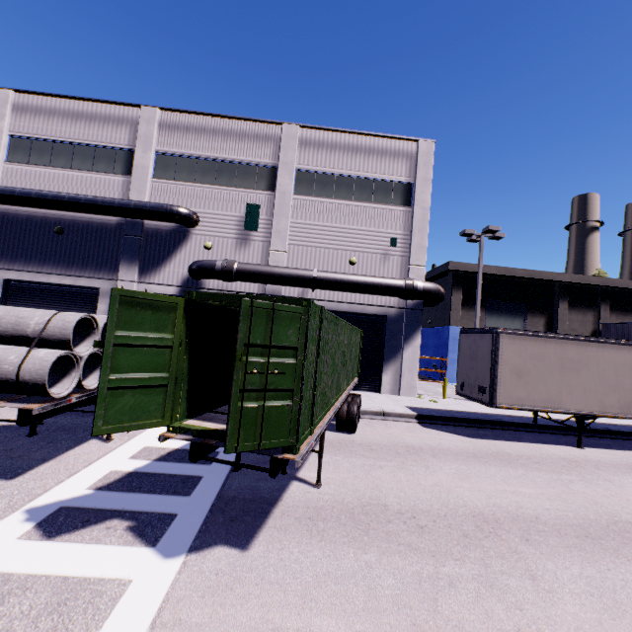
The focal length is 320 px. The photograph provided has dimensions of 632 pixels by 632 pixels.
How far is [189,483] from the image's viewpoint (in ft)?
20.6

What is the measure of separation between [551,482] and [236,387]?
8777 millimetres

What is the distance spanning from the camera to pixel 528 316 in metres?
29.2

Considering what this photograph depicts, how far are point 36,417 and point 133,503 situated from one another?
2.58m

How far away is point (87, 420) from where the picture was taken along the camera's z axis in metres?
9.49

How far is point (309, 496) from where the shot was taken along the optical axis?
245 inches

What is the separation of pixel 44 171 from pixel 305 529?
74.1 feet

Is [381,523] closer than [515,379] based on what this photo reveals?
Yes

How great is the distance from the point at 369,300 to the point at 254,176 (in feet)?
32.2

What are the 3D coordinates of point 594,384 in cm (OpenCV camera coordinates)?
(1004, 247, 1137)

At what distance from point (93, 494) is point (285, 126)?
19024 mm

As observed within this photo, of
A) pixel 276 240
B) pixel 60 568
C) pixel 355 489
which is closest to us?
pixel 60 568

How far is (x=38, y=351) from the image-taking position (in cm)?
584

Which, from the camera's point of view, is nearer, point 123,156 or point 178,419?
point 178,419

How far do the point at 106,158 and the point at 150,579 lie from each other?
21044mm

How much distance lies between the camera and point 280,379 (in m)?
4.23

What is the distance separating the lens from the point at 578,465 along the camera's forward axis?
952 cm

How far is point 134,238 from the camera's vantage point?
57.1 ft

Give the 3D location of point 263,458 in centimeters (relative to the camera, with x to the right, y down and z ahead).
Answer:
(-131, 354, 784)

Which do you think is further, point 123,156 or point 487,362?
point 123,156

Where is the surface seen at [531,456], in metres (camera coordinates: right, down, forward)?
(6.80, 4.43, 9.95)

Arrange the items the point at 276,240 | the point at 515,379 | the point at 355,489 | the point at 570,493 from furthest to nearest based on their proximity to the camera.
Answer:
the point at 276,240
the point at 515,379
the point at 570,493
the point at 355,489

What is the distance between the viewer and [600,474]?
8945mm
